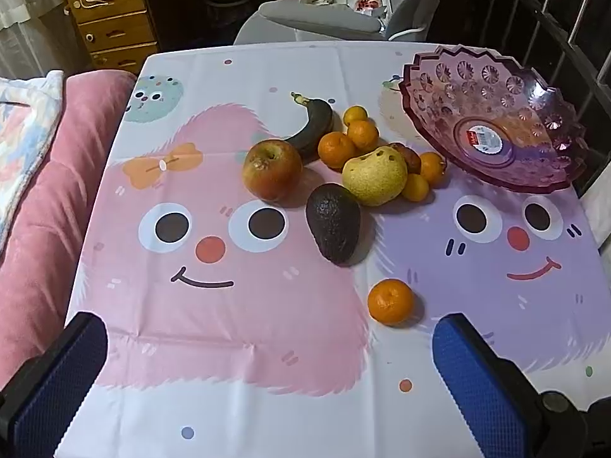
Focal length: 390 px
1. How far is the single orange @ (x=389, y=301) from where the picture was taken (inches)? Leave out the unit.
13.7
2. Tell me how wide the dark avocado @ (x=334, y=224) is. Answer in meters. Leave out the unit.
0.056
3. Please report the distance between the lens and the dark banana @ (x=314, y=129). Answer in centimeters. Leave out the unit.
48.2
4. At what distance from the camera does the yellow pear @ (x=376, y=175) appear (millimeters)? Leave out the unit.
395
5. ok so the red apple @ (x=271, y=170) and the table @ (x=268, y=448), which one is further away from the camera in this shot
red apple
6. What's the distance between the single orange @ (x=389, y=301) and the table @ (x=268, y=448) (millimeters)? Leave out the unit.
180
